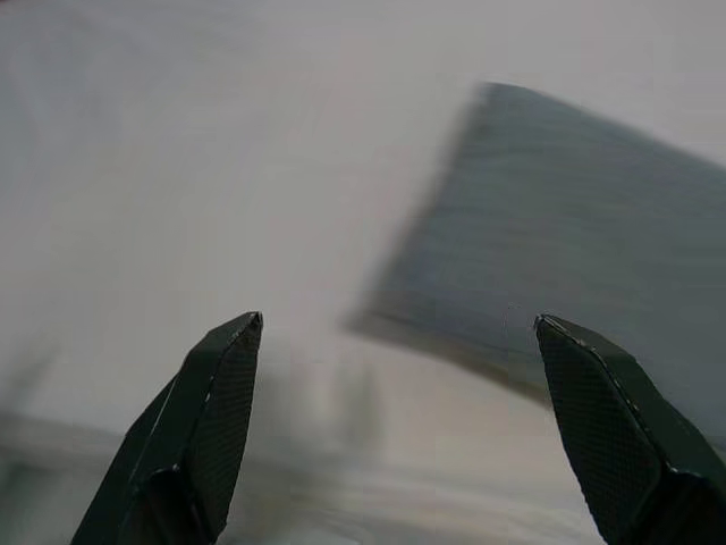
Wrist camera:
| the spot at x=137, y=449 distance to camera | 2.7 inches. |
| distance from the spot at x=423, y=370 to the pillow seen at x=566, y=217 | 5.8 inches. |
| front-most of the pillow seen at x=566, y=217, the spot at x=228, y=421 | The spot at x=228, y=421. |
| farther-by the spot at x=423, y=370 vs the spot at x=490, y=237 | 2.7 inches. |
| which nearer the spot at x=514, y=296 or the spot at x=633, y=445 | The spot at x=633, y=445. |
